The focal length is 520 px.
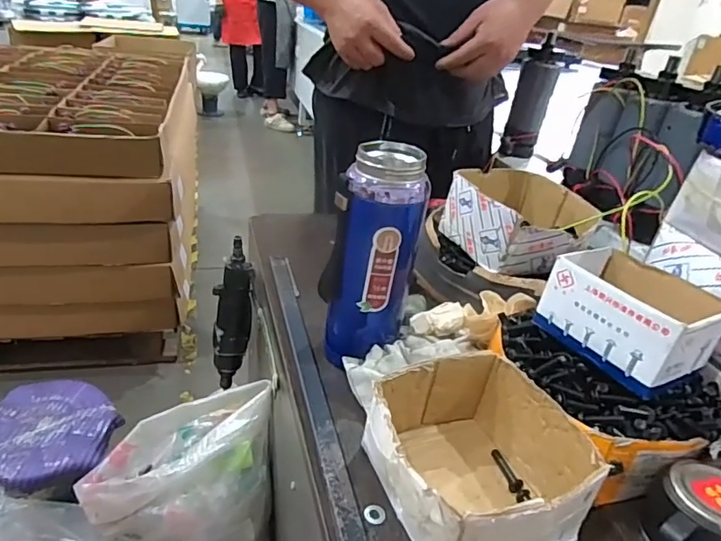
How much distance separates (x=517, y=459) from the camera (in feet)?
1.49

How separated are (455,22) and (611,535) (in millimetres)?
728

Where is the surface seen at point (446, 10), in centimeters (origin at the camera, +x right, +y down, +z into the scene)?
(13.3, -40.9, 83.1)

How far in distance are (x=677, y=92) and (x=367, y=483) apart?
65.4cm

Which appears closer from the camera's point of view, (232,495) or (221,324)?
(232,495)

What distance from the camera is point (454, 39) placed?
2.772 ft

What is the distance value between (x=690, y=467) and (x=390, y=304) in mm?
271

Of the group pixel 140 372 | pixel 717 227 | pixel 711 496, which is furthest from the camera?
pixel 140 372

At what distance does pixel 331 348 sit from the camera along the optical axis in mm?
545

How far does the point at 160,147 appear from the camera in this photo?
115.3cm

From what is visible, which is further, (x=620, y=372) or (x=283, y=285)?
(x=283, y=285)

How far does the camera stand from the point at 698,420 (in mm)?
431

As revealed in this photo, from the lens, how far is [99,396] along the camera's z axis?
3.043 ft

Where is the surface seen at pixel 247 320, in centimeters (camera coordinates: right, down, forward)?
(-16.1, 7.1, 72.9)

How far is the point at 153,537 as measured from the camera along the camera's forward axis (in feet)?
2.09

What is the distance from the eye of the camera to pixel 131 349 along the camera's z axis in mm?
1391

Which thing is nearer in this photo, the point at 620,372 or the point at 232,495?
the point at 620,372

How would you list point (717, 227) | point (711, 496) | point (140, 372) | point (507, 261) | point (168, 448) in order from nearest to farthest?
point (711, 496) → point (717, 227) → point (507, 261) → point (168, 448) → point (140, 372)

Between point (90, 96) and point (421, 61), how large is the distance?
0.96 metres

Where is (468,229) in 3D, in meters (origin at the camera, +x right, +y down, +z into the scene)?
(0.132, -0.051, 0.651)

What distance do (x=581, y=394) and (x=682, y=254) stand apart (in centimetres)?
18.0

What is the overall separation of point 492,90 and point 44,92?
114.3 cm

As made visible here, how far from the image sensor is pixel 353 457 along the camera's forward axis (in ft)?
1.45
